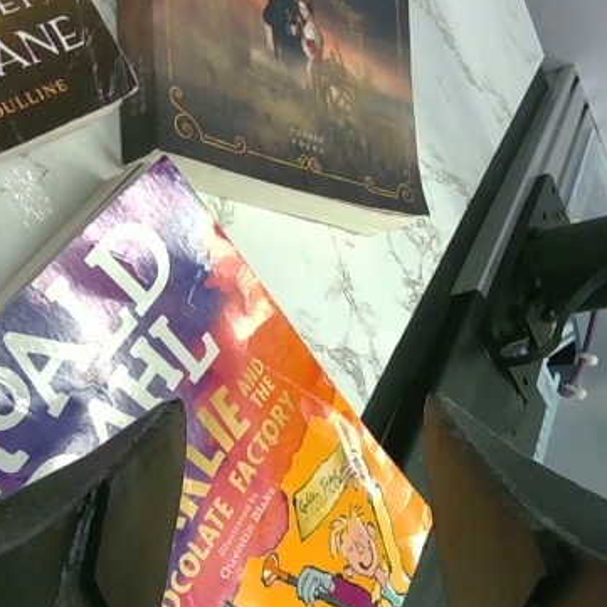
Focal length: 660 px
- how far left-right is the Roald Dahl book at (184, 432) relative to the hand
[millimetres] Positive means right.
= -26
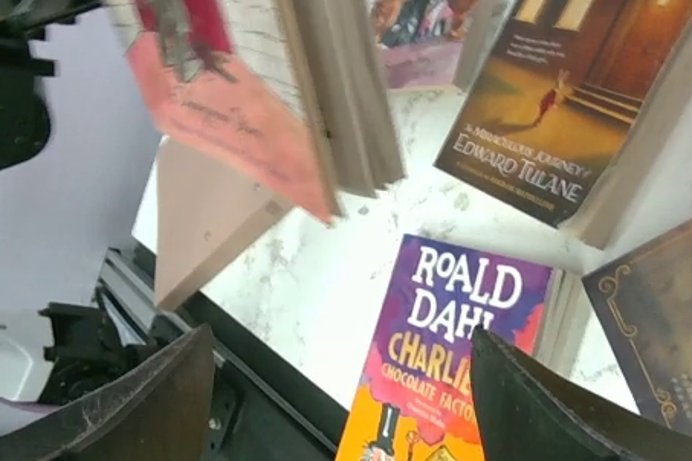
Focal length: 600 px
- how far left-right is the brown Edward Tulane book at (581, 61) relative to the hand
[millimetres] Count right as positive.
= +131
